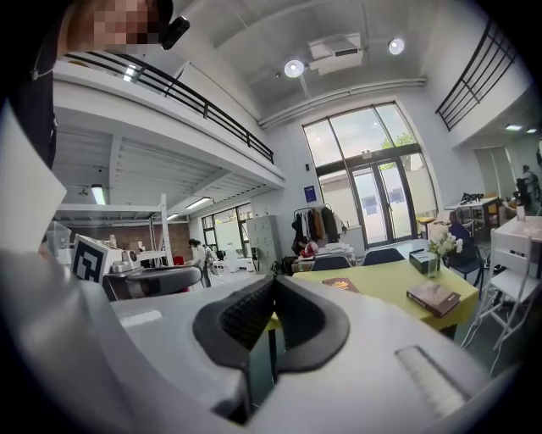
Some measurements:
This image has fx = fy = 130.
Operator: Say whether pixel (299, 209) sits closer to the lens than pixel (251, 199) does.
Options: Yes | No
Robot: Yes
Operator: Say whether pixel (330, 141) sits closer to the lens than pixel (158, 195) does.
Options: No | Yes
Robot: No
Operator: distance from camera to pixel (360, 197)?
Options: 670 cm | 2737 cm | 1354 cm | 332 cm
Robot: 332 cm
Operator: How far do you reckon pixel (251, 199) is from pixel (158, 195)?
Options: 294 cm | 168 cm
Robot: 294 cm
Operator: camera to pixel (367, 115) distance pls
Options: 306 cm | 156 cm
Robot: 306 cm
